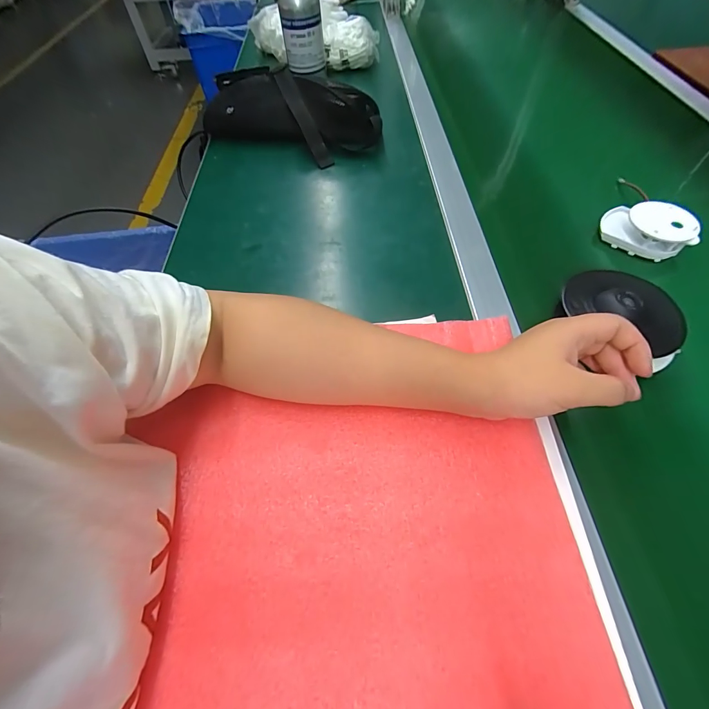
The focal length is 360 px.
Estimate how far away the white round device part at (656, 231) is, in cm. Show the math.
Endpoints: (601, 217), (699, 241)
Physical size ≈ 11.1 cm
Apparent size = √((699 - 601)² + (241 - 217)²) = 101 px
Distance = focal length · physical size / apparent size = 360 · 11.1 / 101 = 39.6 cm
